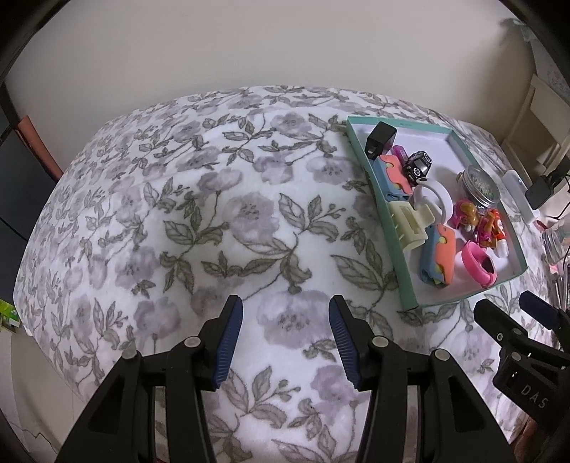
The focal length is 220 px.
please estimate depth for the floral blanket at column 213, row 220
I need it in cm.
approx. 25.4 cm
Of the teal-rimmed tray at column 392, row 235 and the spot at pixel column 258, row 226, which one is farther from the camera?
the spot at pixel column 258, row 226
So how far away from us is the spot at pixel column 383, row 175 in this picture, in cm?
approx. 24.5 cm
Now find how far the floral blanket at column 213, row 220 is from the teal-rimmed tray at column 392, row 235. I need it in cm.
approx. 20.2 cm
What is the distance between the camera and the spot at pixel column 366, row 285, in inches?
approx. 8.1 in
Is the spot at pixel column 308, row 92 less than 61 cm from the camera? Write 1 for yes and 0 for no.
1
